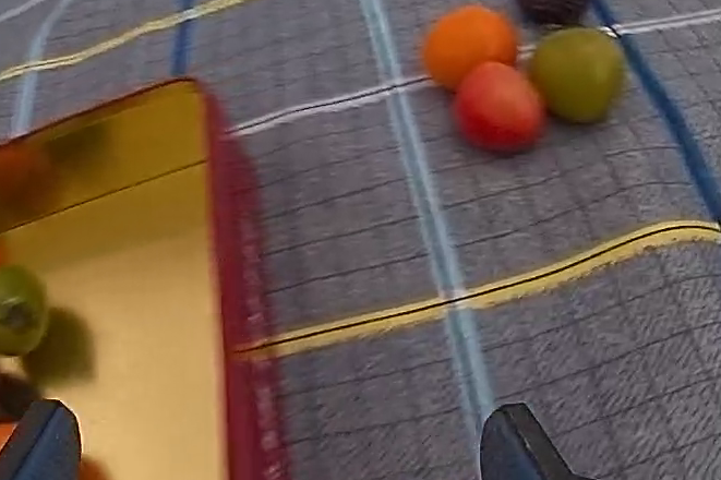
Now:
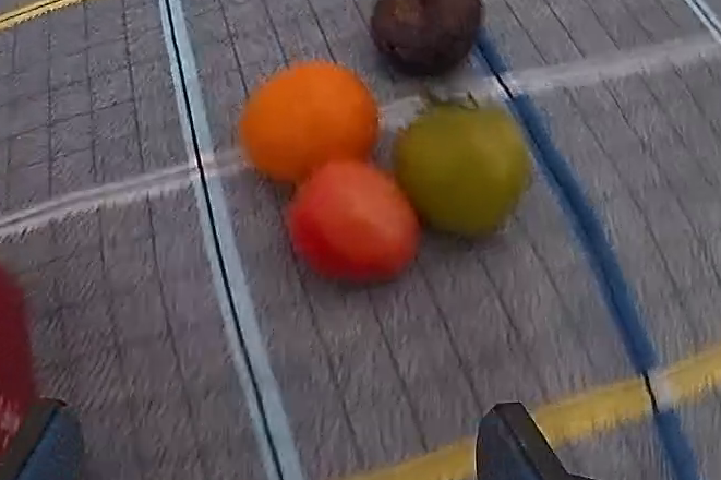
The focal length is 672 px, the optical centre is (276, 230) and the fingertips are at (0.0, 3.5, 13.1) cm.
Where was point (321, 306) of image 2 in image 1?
[478, 169]
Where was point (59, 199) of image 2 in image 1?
[284, 110]
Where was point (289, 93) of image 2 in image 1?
[454, 27]
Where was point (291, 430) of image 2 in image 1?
[454, 248]
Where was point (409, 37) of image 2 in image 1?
out of view
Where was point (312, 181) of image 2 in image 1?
[469, 78]
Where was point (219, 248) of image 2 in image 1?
[405, 136]
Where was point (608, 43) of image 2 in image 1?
[697, 3]
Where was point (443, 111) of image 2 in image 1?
[562, 34]
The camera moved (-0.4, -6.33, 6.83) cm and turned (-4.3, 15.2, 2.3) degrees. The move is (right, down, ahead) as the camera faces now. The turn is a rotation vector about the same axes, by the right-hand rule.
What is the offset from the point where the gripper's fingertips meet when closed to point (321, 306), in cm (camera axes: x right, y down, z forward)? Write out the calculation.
In image 1: (478, 169)
Lens distortion: small
With the camera's turn undone = (478, 169) rotated by (4.3, -15.2, -2.3) degrees = (291, 117)
Shift in y = 117 - 306 = -189 px
Pixels from centre = 117 - 230 = -113 px
Depth = (focal length * move down - pixels from centre * move ahead) / shift = (672 * (-6.33) - (-113) * 6.83) / (-189) = (-4253.76 - (-771.79)) / (-189) = -3481.97 / (-189) = 18.4 cm
Right of the camera = (x - centre x) * depth / focal length = (321 - 276) * 18.4 / 672 = 1.2 cm
Down from the camera = (y - centre y) * depth / focal length = (306 - 230) * 18.4 / 672 = 2.1 cm
From the fingertips = (right, down, depth) - fingertips = (1.2, 2.1, 18.4) - (0.0, 3.5, 13.1) = (1.2, -1.4, 5.3) cm
If I closed now, would that point be between the fingertips? no
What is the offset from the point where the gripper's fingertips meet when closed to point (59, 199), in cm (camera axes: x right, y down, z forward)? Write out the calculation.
In image 1: (284, 110)
Lens distortion: small
With the camera's turn undone = (284, 110) rotated by (4.3, -15.2, -2.3) degrees = (94, 55)
Shift in y = 55 - 199 = -144 px
Pixels from centre = 55 - 230 = -175 px
Depth = (focal length * move down - pixels from centre * move ahead) / shift = (672 * (-6.33) - (-175) * 6.83) / (-144) = (-4253.76 - (-1195.25)) / (-144) = -3058.51 / (-144) = 21.2 cm
Right of the camera ~ -7.1 cm
Down from the camera ~ -1.0 cm
From the fingertips = (right, down, depth) - fingertips = (-7.1, -1.0, 21.2) - (0.0, 3.5, 13.1) = (-7.1, -4.5, 8.1) cm
If I closed now, would that point be between the fingertips? no
